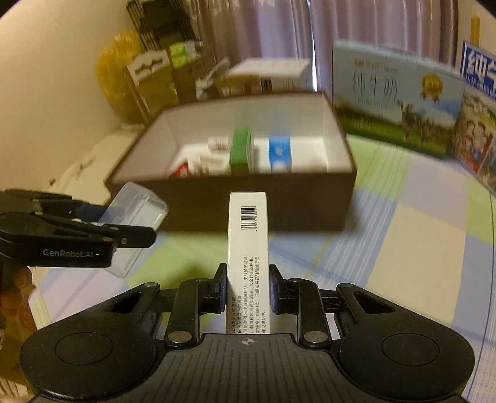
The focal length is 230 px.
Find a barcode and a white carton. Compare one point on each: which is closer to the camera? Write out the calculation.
Barcode: pixel (248, 211), depth ≈ 14.2 cm
White carton: pixel (248, 291), depth ≈ 11.9 cm
Depths: 11.9 < 14.2
Answer: white carton
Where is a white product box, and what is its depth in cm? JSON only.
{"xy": [279, 74], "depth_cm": 43.2}
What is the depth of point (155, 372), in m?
0.043
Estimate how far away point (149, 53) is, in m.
1.134
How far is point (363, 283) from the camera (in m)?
0.263
